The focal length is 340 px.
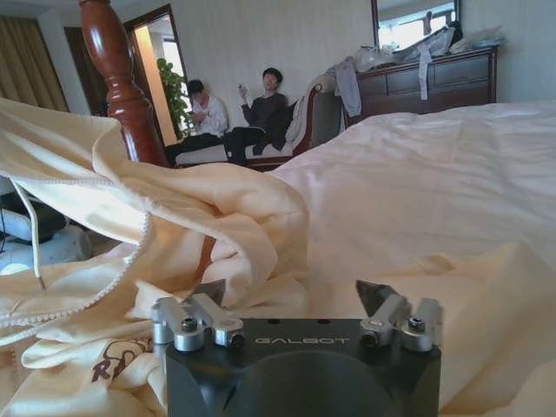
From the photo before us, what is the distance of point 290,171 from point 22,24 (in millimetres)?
5258

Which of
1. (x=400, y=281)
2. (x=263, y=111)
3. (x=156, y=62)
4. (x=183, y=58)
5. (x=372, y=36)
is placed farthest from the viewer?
(x=156, y=62)

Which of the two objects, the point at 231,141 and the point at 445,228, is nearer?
the point at 445,228

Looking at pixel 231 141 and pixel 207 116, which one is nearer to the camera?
pixel 231 141

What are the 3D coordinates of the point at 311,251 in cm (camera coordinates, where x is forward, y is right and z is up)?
(40.9, 4.6, -4.9)

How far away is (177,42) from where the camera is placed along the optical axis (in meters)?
4.243

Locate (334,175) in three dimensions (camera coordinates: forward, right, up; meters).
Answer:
(0.632, 0.114, 0.065)

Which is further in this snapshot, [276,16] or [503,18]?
[276,16]

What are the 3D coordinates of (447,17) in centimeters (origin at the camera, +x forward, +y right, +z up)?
(280.3, 145.2, 161.1)

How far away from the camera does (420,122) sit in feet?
4.065

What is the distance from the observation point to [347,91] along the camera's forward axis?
2.913 m

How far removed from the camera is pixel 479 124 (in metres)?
0.950

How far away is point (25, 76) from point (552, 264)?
18.136ft

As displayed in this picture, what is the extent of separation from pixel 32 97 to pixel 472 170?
5.310 meters

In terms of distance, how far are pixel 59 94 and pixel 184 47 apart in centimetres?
195.9

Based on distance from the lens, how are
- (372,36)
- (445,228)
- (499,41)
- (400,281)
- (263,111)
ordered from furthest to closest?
(263,111)
(372,36)
(499,41)
(445,228)
(400,281)

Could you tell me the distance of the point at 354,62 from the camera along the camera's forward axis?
2907 mm

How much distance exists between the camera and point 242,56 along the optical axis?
3.878m

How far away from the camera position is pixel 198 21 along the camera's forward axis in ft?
13.114

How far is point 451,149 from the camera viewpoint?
0.691 m

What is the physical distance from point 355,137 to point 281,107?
2.685m

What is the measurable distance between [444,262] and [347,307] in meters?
0.103

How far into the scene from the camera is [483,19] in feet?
8.950
